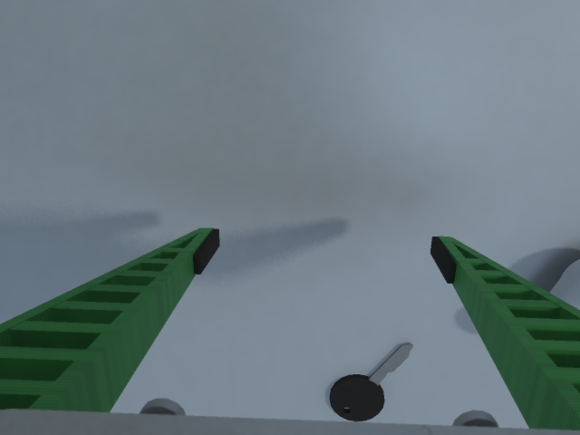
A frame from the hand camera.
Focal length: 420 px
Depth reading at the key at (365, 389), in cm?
20.7 cm
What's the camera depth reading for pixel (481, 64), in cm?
15.3 cm
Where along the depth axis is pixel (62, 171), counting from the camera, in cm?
19.1 cm
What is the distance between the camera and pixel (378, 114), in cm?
16.4 cm
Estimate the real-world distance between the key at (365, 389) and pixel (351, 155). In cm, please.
11.7 cm
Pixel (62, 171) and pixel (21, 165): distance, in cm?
1.8 cm
